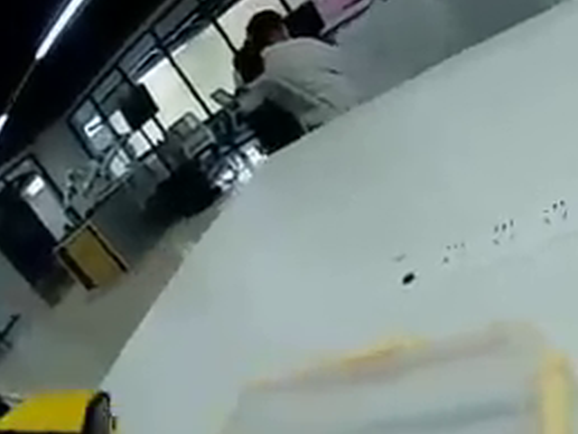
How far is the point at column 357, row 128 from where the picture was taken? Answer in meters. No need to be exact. 0.82 m
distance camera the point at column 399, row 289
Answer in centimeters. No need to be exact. 36 cm
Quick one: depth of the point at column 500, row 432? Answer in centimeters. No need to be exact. 20 cm
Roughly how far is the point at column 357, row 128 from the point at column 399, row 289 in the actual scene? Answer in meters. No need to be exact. 0.51 m
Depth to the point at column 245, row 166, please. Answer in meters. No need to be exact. 4.99 m
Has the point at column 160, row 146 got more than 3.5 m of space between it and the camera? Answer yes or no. Yes
